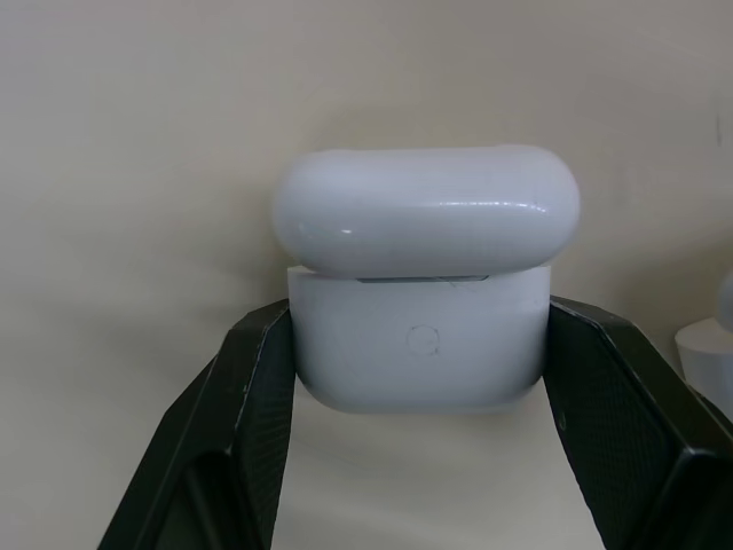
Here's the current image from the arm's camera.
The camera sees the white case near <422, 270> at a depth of 3 in.
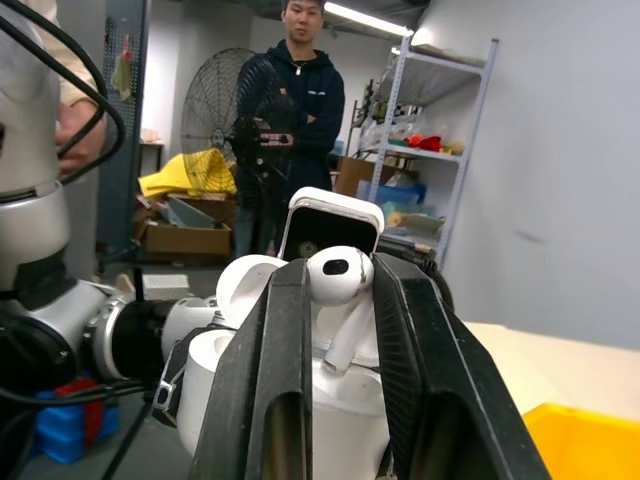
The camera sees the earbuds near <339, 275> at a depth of 4 in.
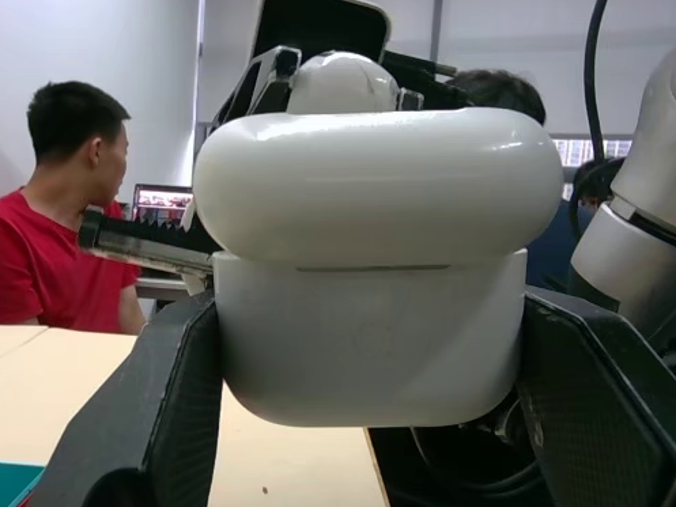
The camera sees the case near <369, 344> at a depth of 3 in.
